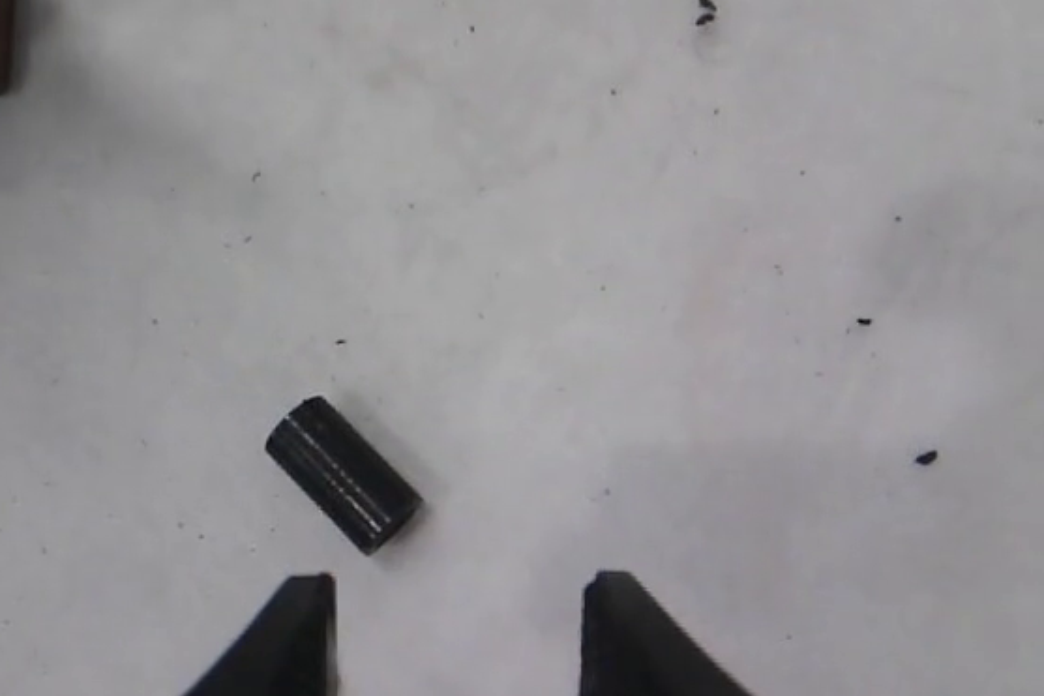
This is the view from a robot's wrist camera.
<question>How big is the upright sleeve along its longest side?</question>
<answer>upright sleeve not found</answer>
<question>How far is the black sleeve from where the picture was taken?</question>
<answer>7.8 inches</answer>
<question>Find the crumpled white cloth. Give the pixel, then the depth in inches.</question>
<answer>no crumpled white cloth in this image</answer>
